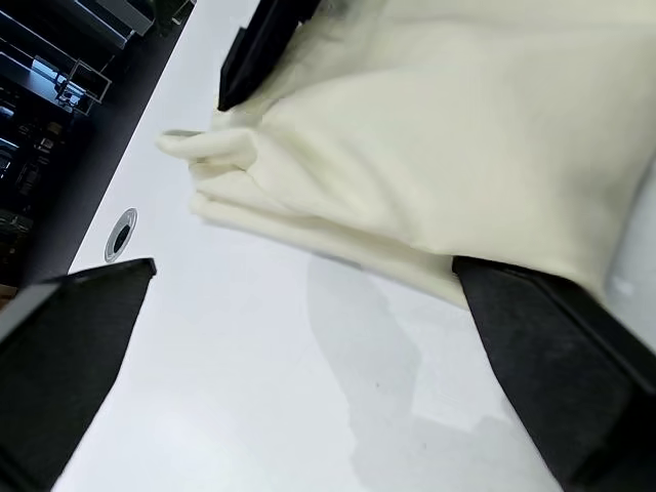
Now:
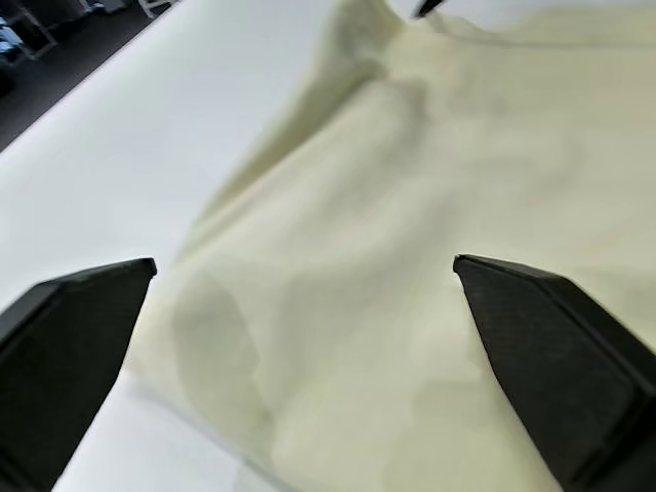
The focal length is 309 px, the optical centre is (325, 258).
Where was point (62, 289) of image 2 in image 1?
on the gripper
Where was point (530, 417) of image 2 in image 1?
on the gripper
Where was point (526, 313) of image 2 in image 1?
on the gripper
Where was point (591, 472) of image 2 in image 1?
on the gripper
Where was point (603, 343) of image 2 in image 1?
on the gripper
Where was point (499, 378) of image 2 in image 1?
on the gripper
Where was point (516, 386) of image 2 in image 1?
on the gripper
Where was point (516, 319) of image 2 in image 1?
on the gripper
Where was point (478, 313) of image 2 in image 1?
on the gripper
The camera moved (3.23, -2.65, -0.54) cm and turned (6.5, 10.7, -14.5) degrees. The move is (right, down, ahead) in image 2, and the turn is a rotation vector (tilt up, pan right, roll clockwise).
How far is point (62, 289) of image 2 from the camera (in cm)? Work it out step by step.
Match in image 1: it moves with the camera, so can't triangulate
Depth: about 6.5 cm
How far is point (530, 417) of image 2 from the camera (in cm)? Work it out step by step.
Match in image 1: it moves with the camera, so can't triangulate
Depth: about 6.8 cm
